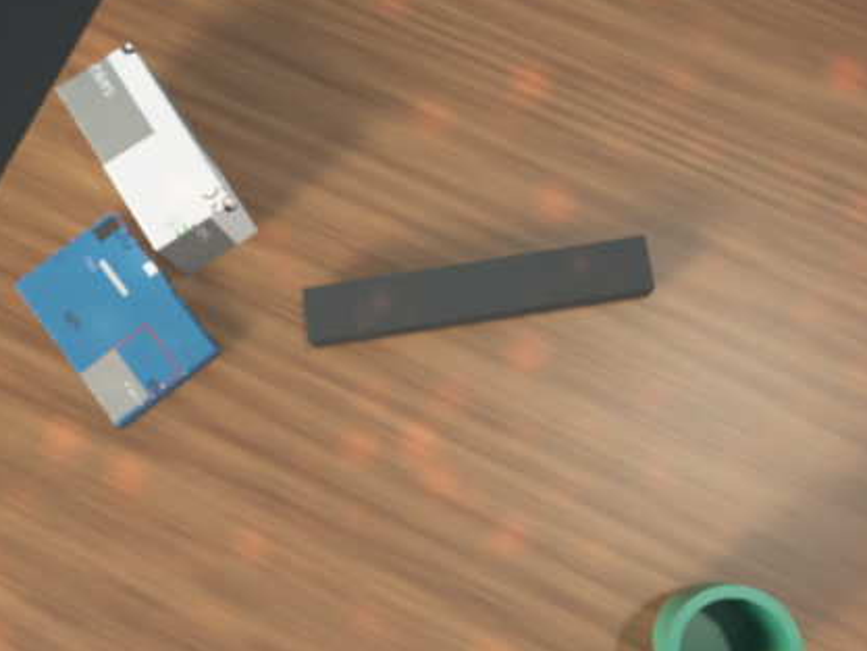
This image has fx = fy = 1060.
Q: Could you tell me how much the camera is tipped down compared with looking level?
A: 79°
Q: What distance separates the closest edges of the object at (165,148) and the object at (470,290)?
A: 3 centimeters
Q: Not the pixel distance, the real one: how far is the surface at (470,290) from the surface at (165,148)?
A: 13 centimeters
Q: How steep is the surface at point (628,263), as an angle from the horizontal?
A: 0°
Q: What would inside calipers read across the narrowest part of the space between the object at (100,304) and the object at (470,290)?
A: 4 centimeters
